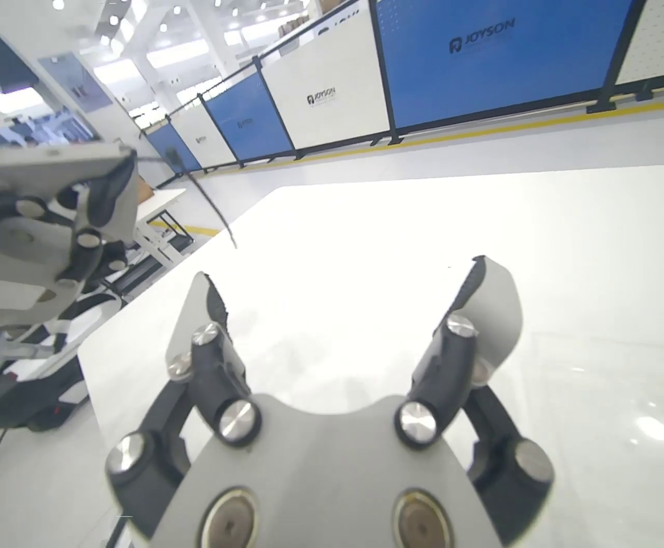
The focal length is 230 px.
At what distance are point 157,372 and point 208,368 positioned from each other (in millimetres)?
342

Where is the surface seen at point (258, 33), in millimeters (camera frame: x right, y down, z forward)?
(-1506, -3676, 3811)

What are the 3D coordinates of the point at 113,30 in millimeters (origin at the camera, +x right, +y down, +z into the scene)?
(-3583, -3439, 3463)

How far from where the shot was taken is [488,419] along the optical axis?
7.3 cm

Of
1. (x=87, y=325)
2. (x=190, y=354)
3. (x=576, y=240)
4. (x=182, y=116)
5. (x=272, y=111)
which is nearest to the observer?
(x=190, y=354)

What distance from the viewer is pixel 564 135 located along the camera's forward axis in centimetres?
135.1

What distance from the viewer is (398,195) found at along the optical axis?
43.6 centimetres

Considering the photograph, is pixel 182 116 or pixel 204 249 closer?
pixel 204 249

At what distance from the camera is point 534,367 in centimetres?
18.7

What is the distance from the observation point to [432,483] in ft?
0.159

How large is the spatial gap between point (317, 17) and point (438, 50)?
1.004 metres

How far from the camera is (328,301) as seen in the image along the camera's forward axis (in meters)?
0.312

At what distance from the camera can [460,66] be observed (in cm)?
155.7

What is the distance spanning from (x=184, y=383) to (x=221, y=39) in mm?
5177

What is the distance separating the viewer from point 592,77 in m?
1.320

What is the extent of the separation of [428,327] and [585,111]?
205.2 centimetres

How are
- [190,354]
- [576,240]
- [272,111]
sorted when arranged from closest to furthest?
[190,354]
[576,240]
[272,111]

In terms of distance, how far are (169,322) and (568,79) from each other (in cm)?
221.3

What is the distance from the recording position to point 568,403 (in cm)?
16.5

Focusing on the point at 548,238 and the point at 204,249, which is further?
the point at 204,249

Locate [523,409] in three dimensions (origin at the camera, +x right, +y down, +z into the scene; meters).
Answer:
(0.129, 0.113, 0.171)

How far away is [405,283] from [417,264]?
1.36 inches

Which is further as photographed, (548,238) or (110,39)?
(110,39)
